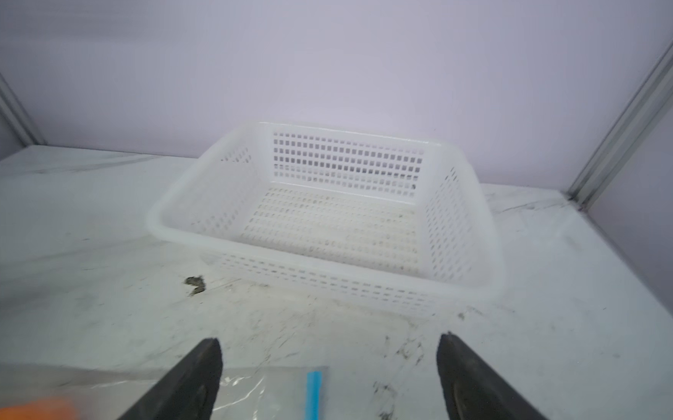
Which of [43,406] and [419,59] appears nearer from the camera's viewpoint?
[43,406]

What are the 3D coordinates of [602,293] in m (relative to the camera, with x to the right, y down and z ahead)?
(0.340, 0.100, 0.346)

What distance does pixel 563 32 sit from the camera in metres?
0.38

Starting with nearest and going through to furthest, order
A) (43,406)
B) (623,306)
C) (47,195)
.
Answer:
1. (43,406)
2. (623,306)
3. (47,195)

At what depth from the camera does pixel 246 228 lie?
384 mm

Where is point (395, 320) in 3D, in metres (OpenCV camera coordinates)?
(0.067, 0.118, 0.302)

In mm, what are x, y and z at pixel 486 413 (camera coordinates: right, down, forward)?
(39, 50, 71)

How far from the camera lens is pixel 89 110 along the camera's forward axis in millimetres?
519

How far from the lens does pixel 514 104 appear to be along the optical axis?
1.451ft

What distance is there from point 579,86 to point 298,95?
460 millimetres

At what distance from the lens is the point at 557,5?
359 millimetres

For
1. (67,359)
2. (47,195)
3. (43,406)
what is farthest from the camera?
(47,195)

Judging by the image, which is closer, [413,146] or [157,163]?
[413,146]

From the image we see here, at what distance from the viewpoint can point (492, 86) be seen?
42.7cm

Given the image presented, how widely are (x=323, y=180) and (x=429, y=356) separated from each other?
0.29 m

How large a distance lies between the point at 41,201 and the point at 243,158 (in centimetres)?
35.2

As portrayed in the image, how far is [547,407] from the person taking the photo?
25.2cm

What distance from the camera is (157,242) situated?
0.36 metres

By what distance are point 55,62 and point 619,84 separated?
989 millimetres

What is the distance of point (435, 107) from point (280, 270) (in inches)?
14.93

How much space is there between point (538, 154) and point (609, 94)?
11.9 centimetres

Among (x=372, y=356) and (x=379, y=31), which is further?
(x=379, y=31)

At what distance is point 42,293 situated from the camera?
0.29 metres
